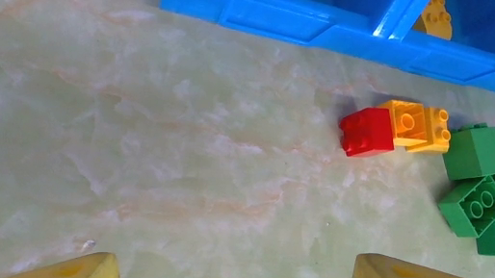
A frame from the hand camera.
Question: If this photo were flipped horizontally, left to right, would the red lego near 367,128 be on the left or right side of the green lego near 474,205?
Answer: right

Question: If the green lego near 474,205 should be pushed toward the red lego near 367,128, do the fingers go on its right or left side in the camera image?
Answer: right

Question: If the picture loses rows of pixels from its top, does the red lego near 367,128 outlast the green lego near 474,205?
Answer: no

